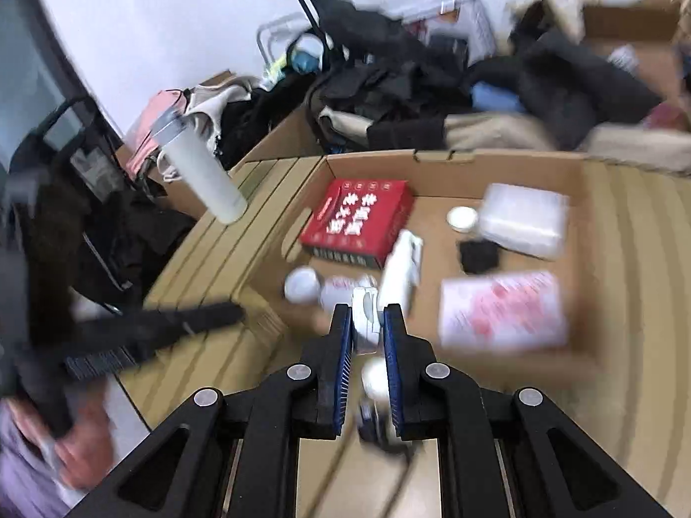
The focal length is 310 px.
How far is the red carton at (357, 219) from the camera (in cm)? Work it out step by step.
True size ≈ 11.1 cm
Opposite edges: (336, 261), (378, 179)
Apparent size = √((378 − 336)² + (261 − 179)²) = 92 px
Depth = focal length × true size / apparent size = 310 × 11.1 / 92 = 37.4 cm
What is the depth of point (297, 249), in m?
0.359
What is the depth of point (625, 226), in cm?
25.1
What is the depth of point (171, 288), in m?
0.450
